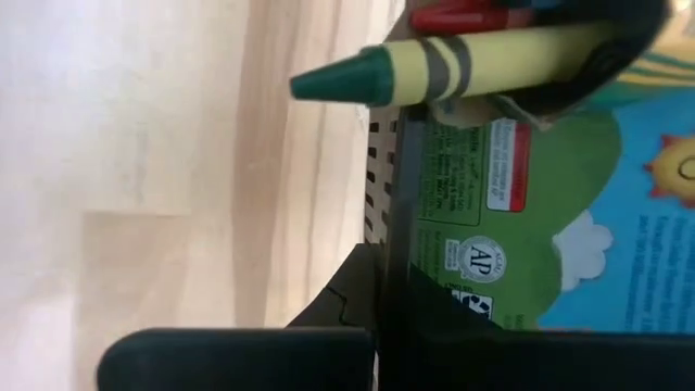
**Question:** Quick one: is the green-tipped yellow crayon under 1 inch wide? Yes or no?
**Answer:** yes

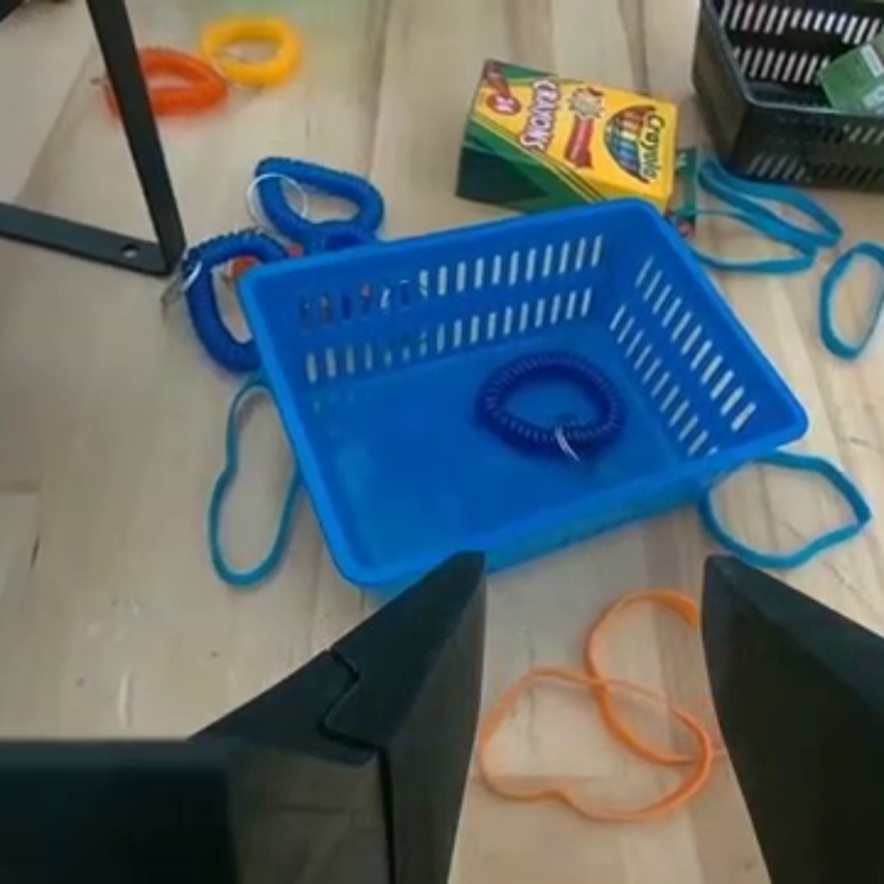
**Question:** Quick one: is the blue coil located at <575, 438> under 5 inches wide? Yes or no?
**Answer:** yes

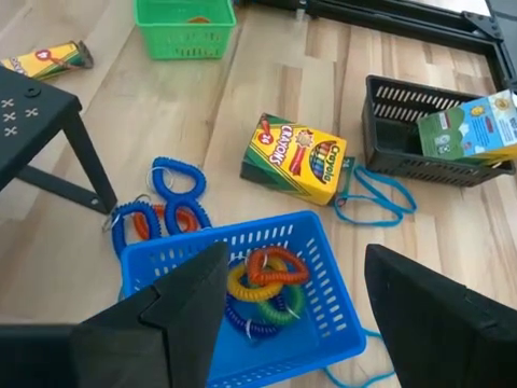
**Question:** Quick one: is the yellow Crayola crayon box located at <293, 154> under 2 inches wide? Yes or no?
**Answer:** no

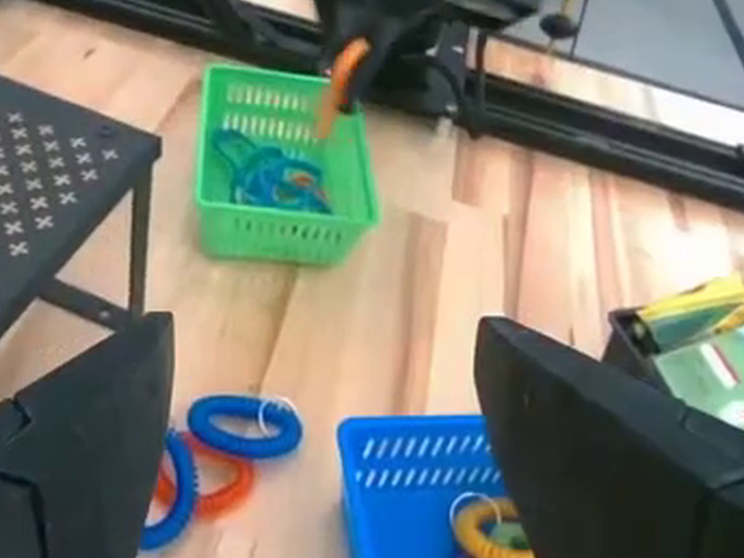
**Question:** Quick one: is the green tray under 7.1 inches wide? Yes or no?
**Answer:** yes

